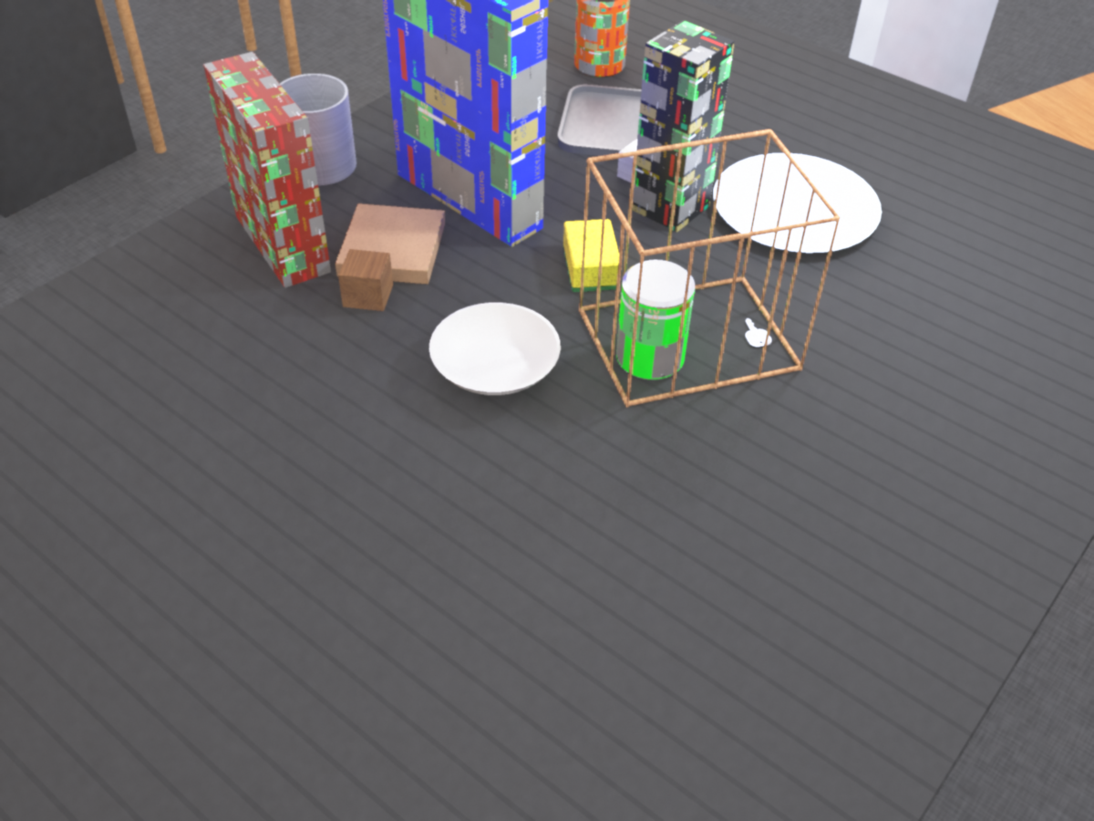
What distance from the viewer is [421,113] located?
1360 millimetres

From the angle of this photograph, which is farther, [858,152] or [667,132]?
[858,152]

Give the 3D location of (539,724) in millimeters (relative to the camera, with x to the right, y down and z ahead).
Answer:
(-6, 258, 934)

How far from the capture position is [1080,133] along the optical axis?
2.174 metres

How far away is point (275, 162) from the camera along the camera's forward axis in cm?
119.6

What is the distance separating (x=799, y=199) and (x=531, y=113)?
38.7cm

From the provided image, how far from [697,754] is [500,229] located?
0.692 m

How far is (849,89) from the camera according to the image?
1639 millimetres

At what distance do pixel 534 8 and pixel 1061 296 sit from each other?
69.3 cm

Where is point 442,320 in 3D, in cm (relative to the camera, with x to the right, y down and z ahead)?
(-11.7, -10.1, 127.6)

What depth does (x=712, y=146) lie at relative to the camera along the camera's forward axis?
1359mm

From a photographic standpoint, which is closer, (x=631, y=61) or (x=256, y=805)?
(x=256, y=805)

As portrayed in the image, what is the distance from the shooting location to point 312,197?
1.249 meters

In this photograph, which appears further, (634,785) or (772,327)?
(772,327)

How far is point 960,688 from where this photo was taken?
966mm

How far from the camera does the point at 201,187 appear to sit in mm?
2775

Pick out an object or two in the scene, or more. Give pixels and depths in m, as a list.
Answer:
- block (366, 279): 1.254 m
- box (397, 238): 1.345 m

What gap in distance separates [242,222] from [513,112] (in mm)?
372
